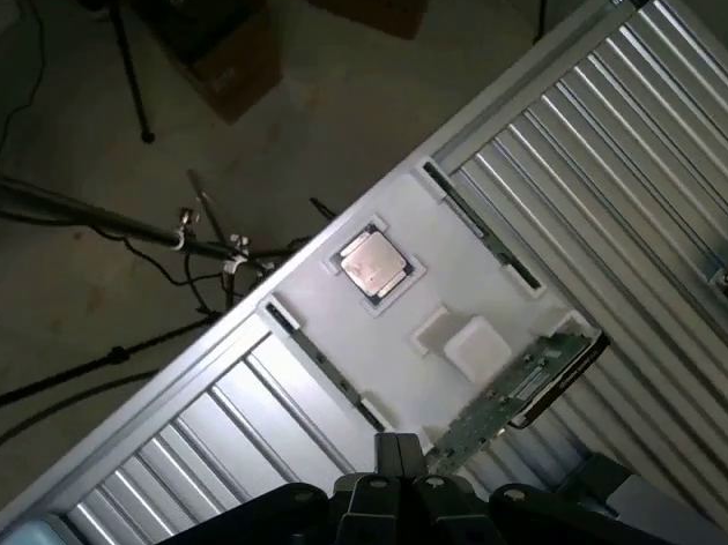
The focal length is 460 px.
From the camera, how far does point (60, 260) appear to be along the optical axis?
4.023ft

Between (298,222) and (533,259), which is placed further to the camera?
(298,222)

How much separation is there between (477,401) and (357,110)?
1.07m

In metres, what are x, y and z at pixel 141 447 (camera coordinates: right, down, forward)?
(-0.185, 0.146, 0.374)

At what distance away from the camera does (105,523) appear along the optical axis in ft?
1.22

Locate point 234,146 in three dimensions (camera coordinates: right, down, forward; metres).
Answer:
(-0.359, -0.350, 1.258)

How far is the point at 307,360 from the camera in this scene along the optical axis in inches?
14.42

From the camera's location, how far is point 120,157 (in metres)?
1.25

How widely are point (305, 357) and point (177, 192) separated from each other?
3.407 feet

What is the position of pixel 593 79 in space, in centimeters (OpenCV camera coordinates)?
(20.6, -17.4, 40.7)

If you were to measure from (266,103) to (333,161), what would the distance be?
253mm

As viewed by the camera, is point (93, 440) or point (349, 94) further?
point (349, 94)

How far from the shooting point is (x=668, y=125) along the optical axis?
15.90 inches

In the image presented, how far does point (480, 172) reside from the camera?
1.304 ft

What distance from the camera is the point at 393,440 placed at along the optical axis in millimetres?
143

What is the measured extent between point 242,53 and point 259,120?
25.2 cm

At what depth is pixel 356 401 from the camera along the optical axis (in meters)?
0.36

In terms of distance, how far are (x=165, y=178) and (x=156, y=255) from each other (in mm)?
216

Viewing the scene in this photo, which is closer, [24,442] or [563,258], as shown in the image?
[563,258]

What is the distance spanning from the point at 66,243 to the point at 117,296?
0.21 metres

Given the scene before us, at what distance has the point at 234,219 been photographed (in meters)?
1.24
